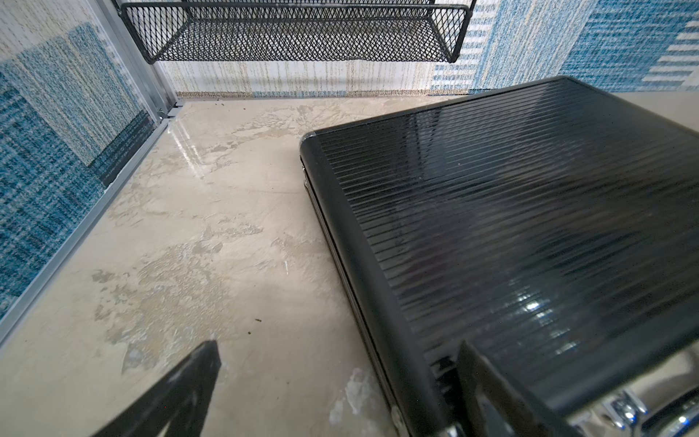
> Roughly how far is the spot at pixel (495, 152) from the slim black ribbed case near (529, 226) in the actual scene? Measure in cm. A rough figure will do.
Around 6 centimeters.
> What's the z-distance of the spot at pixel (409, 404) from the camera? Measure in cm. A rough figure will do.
Around 9 centimeters.
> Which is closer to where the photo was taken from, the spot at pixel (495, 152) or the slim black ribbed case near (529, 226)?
The slim black ribbed case near (529, 226).
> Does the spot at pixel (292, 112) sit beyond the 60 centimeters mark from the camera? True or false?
False.
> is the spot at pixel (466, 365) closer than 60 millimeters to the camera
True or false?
False.
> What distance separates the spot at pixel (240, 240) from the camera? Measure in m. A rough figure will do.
Around 0.21 meters.
